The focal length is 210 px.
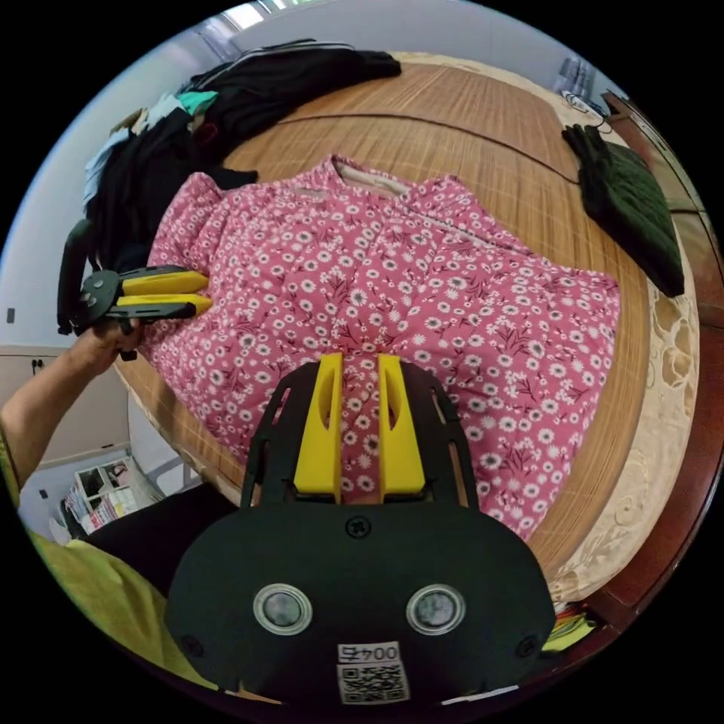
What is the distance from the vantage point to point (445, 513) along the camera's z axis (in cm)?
4.7

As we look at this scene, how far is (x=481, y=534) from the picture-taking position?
41 millimetres

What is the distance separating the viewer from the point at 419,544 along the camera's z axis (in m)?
0.04

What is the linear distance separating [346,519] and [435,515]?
0.077 feet

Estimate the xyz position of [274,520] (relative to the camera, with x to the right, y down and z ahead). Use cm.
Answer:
(-2.4, 4.0, 4.4)

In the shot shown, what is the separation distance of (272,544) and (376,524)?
0.03 m

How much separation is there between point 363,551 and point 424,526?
0.02 m

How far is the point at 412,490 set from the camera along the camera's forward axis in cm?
6.1

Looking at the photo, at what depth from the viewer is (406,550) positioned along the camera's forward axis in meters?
0.04

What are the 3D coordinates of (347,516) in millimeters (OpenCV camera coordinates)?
(-4, 38, 47)

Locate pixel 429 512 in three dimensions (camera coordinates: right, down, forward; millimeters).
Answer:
(18, 39, 47)

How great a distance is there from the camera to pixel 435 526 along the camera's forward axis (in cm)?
4.4

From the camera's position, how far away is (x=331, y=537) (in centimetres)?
4.2

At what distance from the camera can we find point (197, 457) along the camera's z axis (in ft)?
0.60

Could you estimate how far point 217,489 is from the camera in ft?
0.58
